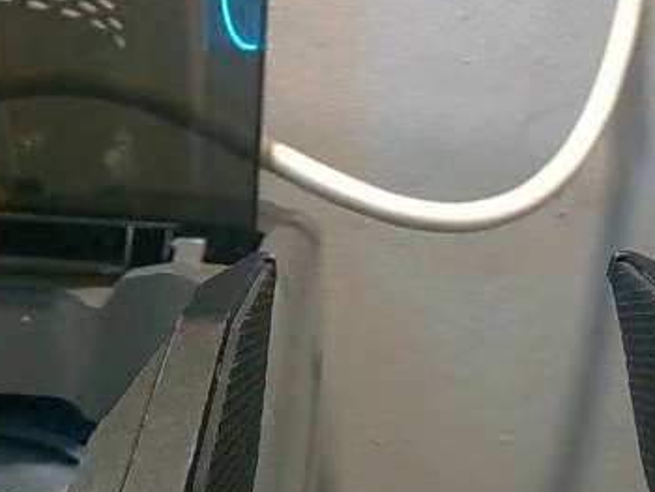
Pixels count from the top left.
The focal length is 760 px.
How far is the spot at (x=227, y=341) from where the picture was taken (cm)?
About 8.8cm from the camera.
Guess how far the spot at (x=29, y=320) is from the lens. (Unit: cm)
Roughly 40.8cm.
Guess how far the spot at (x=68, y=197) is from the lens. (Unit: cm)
About 41.6cm.
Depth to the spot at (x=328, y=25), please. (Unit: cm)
About 55.6cm from the camera.
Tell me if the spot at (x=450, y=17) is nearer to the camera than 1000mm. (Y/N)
Y
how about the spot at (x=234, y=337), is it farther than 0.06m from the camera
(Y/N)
Y
